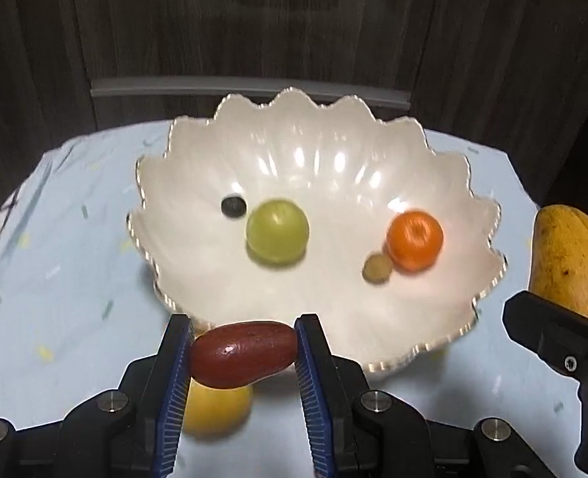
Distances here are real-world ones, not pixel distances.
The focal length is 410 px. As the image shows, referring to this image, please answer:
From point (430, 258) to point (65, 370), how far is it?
284 mm

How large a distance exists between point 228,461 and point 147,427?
0.582ft

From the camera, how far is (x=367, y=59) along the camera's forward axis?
0.629 m

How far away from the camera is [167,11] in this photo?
54.2 centimetres

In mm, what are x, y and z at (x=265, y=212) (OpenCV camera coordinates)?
(-21, -20, 295)

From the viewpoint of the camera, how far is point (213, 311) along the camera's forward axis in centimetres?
26.9

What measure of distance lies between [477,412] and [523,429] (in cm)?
4.4

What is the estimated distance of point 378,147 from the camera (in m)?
0.381

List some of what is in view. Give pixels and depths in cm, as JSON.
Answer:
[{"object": "dark red oblong fruit", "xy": [244, 354], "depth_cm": 10.6}, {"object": "small dark berry", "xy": [233, 206], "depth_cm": 33.9}, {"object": "small brownish fruit", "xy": [377, 268], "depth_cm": 30.5}, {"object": "white scalloped bowl", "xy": [313, 302], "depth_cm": 29.8}, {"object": "green round fruit", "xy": [278, 229], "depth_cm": 29.3}]

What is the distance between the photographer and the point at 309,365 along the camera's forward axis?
93mm

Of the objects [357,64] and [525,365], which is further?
[357,64]

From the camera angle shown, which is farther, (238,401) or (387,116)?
(387,116)

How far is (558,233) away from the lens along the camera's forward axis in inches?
5.35

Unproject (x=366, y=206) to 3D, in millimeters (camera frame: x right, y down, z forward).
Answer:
(68, -30, 375)

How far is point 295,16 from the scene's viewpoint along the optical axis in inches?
22.36

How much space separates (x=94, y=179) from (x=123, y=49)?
0.347 metres

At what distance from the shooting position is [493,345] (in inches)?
11.41

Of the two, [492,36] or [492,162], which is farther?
[492,36]
